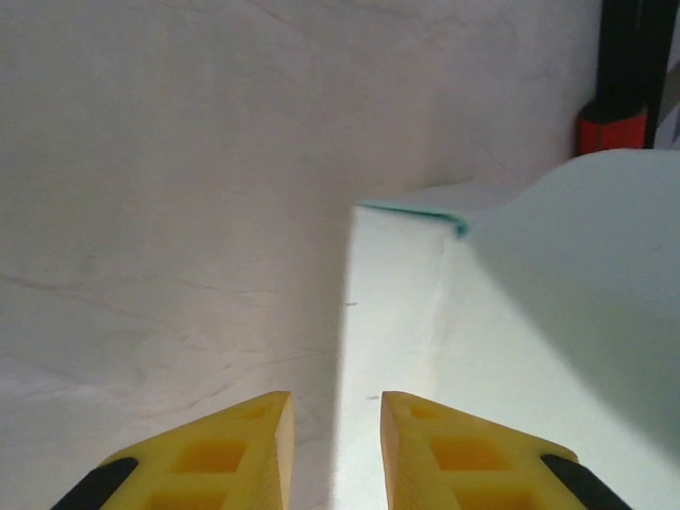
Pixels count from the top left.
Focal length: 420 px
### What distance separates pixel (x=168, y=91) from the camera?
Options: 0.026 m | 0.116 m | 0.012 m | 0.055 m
0.116 m

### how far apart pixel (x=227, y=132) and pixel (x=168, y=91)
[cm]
2.1 cm

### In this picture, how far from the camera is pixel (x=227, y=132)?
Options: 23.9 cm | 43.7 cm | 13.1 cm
13.1 cm

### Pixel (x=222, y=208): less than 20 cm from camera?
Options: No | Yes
Yes

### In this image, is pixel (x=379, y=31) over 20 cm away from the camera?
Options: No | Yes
No

